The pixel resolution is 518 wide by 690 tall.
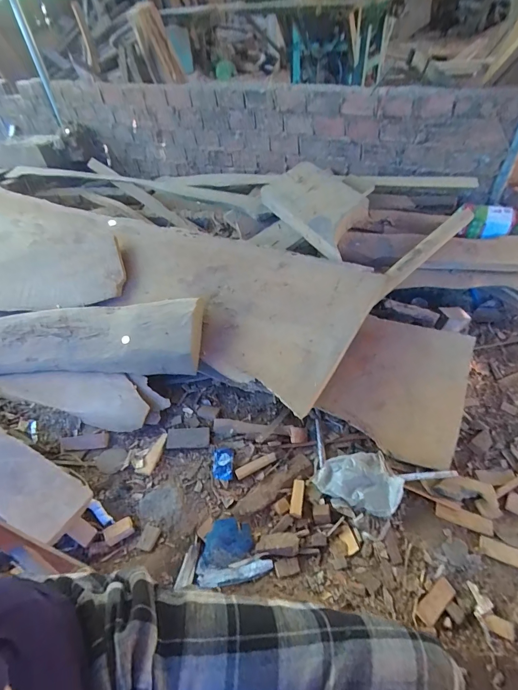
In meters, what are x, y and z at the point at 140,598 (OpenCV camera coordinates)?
(-0.120, 0.257, 0.360)

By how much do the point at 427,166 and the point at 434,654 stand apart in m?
2.002

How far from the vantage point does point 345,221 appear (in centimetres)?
151.7

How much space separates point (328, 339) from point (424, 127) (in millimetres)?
1254

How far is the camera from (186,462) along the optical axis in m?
1.159

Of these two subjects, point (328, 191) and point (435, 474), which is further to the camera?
point (328, 191)

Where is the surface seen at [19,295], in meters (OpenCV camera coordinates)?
(-1.062, -0.219, 1.575)

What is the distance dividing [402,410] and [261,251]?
0.840 m

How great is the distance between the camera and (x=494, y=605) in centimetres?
84.8

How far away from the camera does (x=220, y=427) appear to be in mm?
1229

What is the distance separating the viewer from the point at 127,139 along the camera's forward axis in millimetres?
2405

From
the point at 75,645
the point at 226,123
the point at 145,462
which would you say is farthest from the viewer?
the point at 226,123

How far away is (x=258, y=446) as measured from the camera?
1164 mm

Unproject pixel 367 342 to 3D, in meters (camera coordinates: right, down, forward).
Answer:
(0.385, -0.009, 1.266)

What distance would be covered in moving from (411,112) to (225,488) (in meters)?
1.820

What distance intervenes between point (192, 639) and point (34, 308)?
1561mm

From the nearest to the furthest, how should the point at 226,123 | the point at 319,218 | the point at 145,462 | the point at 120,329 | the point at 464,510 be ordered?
the point at 464,510 < the point at 145,462 < the point at 120,329 < the point at 319,218 < the point at 226,123

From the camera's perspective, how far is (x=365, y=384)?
120.7 centimetres

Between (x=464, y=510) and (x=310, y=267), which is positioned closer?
(x=464, y=510)

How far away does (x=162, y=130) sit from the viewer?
2.251m

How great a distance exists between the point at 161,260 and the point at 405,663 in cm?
154.5

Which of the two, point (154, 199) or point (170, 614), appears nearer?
point (170, 614)

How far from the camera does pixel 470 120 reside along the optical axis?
1662 millimetres
